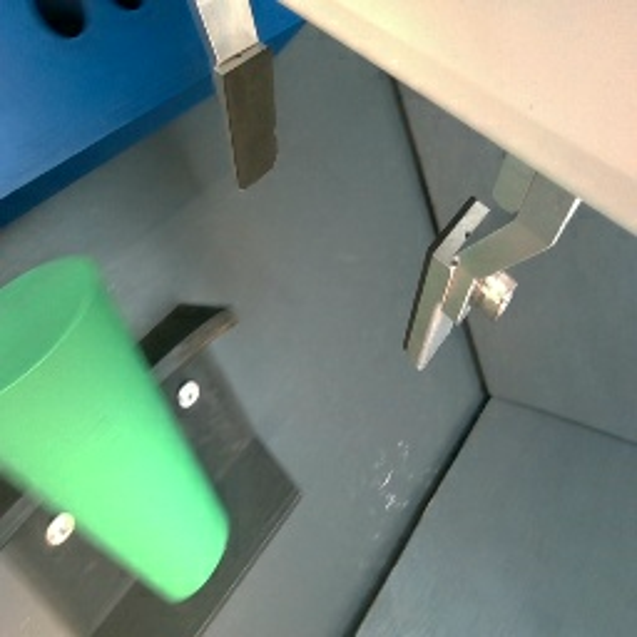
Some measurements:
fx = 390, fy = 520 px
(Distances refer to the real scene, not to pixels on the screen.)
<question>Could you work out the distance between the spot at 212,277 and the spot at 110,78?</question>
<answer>10 centimetres</answer>
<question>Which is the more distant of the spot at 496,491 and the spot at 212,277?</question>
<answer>the spot at 496,491</answer>
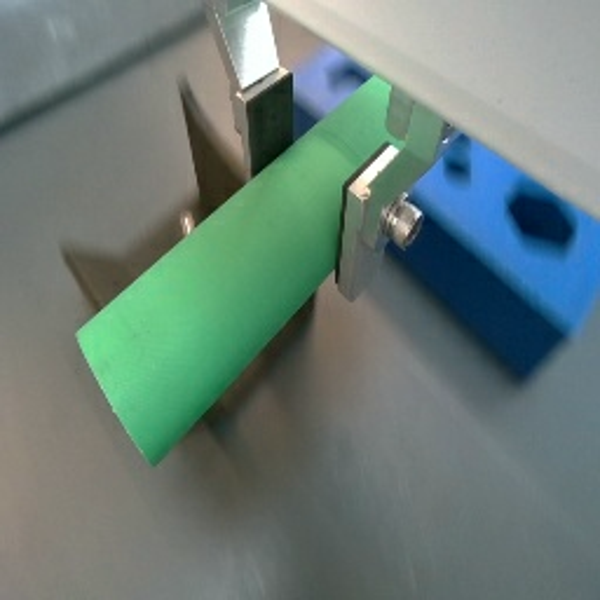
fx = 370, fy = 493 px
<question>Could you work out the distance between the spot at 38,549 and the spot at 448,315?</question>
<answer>26 centimetres</answer>
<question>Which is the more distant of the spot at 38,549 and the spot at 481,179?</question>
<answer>the spot at 481,179</answer>
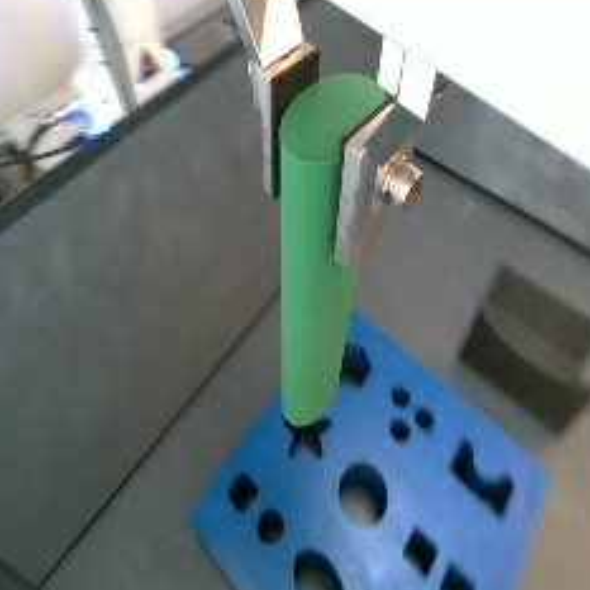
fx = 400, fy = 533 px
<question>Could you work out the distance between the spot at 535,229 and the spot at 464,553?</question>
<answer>39 centimetres</answer>
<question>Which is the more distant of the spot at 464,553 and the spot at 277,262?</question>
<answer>the spot at 277,262</answer>
